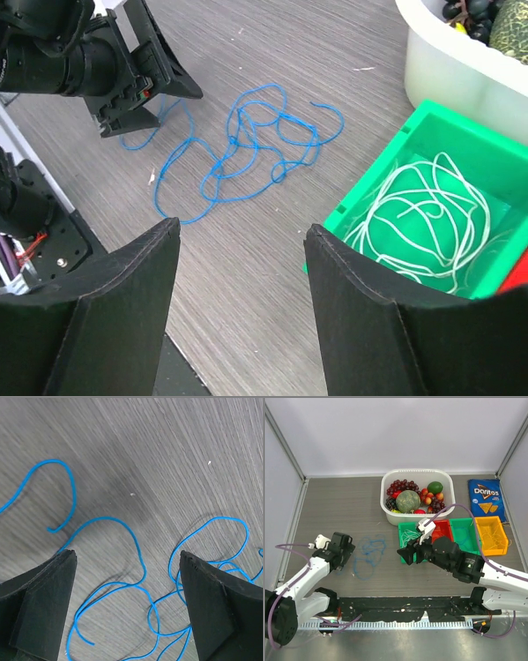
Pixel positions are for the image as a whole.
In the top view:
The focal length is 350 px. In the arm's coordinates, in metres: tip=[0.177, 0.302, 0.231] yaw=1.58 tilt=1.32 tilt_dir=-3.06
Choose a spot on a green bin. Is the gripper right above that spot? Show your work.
Green bin: pixel (471, 126)
Going straight down, the gripper lands at: (306, 295)
Gap right in the picture ≈ 0.150 m
Gap up in the picture ≈ 0.112 m
Picture right, in the arm's axes = (cos(yaw), sin(yaw)) = (cos(1.58), sin(1.58)) = (-0.009, 1.000)
Picture up, in the arm's axes = (-sin(yaw), cos(yaw)) = (-1.000, -0.009)
Move = gap right × picture right + gap up × picture up = 0.150 × (-0.009, 1.000) + 0.112 × (-1.000, -0.009) = (-0.113, 0.149) m
Target = tip + move = (0.177, 0.302) + (-0.113, 0.149) = (0.064, 0.451) m
Length of the move = √((-0.113)² + 0.149²) = 0.187 m
Lined up (within 0.02 m)? 0.187 ≥ 0.02, so no
